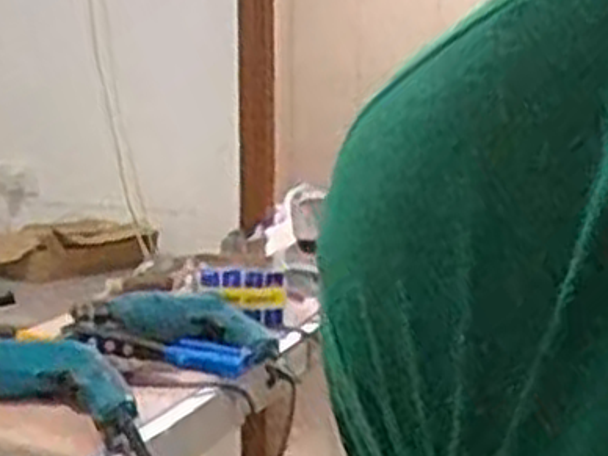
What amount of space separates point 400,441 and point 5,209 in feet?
8.11

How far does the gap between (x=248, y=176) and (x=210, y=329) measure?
36.91 inches

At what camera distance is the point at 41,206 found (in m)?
2.70

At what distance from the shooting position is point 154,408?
122.4 centimetres

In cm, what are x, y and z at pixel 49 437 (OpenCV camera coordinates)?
(-26.3, 21.7, 115.1)

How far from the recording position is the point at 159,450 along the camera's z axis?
1.18 m

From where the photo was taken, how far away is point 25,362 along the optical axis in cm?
123.3

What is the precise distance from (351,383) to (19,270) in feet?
6.58

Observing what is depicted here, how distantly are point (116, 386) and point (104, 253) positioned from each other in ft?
3.74

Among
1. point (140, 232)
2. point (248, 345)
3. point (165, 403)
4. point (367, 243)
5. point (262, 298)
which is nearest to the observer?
point (367, 243)

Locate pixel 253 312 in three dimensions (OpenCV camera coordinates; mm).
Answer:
(-71, 118, 1575)

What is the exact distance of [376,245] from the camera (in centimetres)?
27.6

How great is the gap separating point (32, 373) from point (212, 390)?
21.3cm

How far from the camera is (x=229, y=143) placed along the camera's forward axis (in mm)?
2738

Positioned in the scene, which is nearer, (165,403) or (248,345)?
(165,403)

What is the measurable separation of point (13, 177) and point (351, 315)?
7.963ft

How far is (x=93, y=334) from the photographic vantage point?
1408mm

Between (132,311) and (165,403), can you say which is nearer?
(165,403)

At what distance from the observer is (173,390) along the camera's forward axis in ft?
4.21

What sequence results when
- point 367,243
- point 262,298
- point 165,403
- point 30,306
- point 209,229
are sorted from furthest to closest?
point 209,229 > point 30,306 > point 262,298 > point 165,403 > point 367,243

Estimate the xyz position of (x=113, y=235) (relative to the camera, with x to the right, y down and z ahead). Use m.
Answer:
(-0.402, 0.016, 2.372)

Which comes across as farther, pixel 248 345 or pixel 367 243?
pixel 248 345

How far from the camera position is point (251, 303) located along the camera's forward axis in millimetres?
1573
